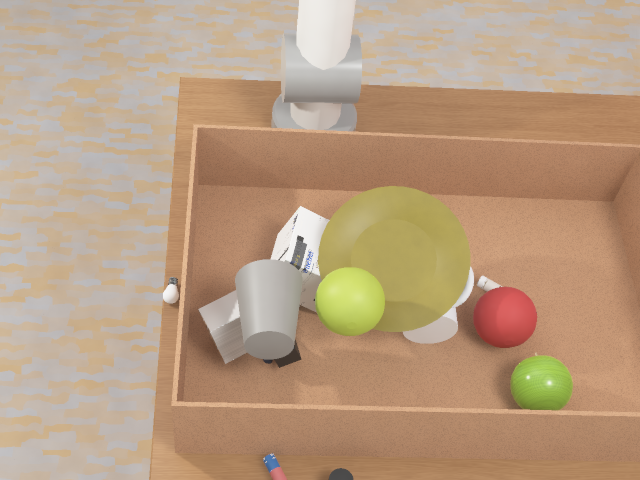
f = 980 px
Which one's further back, the point at (162, 33) or the cube near (225, 326)? Format: JSON -> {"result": "point at (162, 33)"}
If I'm looking through this camera, how far away is the plate near (400, 252)? Give it in metres. Format: JSON -> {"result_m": 1.20}
Find the depth of the cup near (268, 307). Give it in metres. Format: JSON -> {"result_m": 1.08}
Nearer to camera: the bulb near (171, 291), or the point at (525, 46)? Format: JSON -> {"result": "bulb near (171, 291)"}
Depth reading at the point at (54, 453)? Give it in metres. Format: JSON -> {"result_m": 1.84}
Can you see whether the point at (570, 145) or the point at (444, 41) is farther from the camera? Format: JSON -> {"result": "point at (444, 41)"}
I'd like the distance from the camera to the point at (306, 17). Give it in metres. Format: JSON -> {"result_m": 1.25}
What is the depth value of the point at (218, 413)? Give it in metres. Format: JSON -> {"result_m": 1.05}
